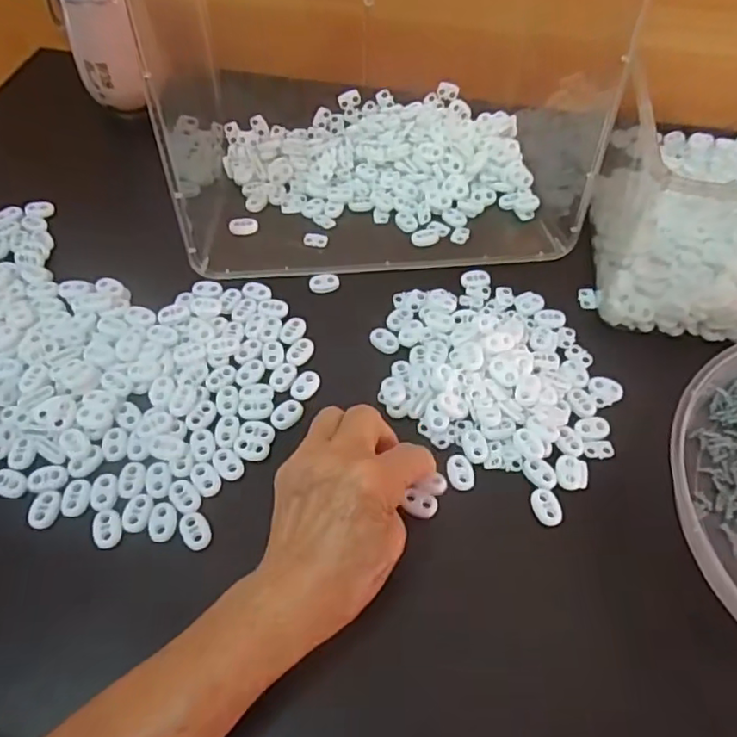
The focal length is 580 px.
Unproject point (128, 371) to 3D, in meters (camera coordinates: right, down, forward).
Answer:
(-0.159, 0.002, 0.385)

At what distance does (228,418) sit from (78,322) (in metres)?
0.134

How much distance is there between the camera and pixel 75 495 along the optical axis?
13.63 inches

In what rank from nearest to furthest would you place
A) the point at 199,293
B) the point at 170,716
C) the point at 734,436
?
the point at 170,716
the point at 734,436
the point at 199,293

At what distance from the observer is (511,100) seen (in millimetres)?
520

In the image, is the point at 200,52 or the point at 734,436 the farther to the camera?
the point at 200,52

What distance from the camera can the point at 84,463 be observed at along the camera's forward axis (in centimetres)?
35.6

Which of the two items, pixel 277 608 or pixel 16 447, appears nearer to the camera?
pixel 277 608

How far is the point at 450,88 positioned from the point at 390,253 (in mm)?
167

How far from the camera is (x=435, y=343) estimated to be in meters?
0.407

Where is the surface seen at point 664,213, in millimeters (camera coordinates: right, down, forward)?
(227, -119, 446)

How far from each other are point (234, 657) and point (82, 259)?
353mm

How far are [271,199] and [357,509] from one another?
31.3 centimetres

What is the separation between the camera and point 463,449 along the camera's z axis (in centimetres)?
36.7

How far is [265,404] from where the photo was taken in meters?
0.383

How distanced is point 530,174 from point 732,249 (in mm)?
166

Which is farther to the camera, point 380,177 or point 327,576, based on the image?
point 380,177

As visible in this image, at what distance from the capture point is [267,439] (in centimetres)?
37.0

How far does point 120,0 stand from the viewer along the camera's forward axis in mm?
511

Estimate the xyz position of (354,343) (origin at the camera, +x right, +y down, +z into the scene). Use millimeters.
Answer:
(-10, -18, 415)

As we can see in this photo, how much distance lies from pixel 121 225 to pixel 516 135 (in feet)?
1.179

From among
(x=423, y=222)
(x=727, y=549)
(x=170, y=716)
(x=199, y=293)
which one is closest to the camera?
(x=170, y=716)

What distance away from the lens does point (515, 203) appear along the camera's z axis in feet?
1.608
